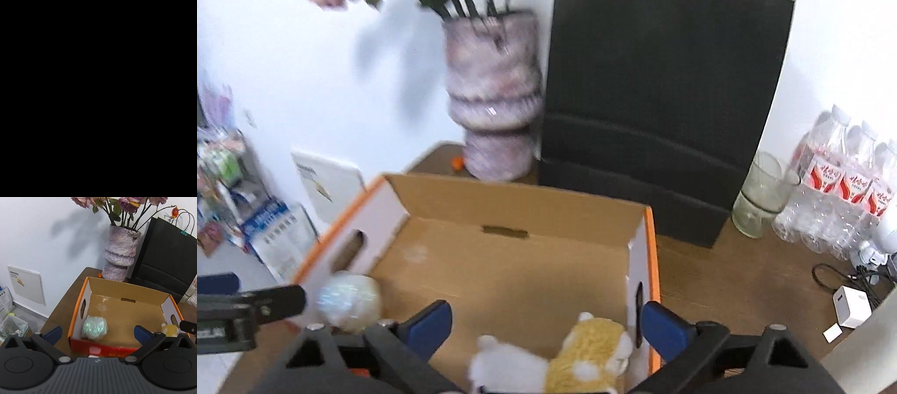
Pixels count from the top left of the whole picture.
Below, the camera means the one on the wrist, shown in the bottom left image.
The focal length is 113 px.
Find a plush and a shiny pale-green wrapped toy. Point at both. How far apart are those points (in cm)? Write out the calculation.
Plush: pixel (170, 329), depth ≈ 27.5 cm
Shiny pale-green wrapped toy: pixel (94, 329), depth ≈ 24.3 cm
Gap in the image plane ≈ 21.9 cm
Depth gap = 27.5 − 24.3 = 3.2 cm
Distance = √(gap in the image plane² + depth gap²) = √(21.9² + 3.2²) = 22.1 cm
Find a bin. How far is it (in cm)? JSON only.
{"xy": [12, 329], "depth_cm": 71.9}
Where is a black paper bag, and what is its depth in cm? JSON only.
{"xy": [168, 260], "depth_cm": 35.9}
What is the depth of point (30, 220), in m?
0.467
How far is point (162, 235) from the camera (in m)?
0.312
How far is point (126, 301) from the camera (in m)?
0.406
